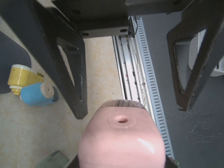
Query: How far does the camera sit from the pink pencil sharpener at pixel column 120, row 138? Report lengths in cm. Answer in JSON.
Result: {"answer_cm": 5.0}
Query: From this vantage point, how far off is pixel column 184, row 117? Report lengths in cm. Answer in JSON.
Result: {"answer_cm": 33.0}
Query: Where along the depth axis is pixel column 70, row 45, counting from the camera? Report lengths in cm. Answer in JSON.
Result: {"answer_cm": 8.5}
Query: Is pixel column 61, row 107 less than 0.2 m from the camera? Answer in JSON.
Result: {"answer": false}
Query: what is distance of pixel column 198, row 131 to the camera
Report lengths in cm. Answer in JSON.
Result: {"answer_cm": 31.3}
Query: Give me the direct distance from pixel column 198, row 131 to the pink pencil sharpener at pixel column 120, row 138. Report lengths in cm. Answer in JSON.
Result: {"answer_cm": 42.8}
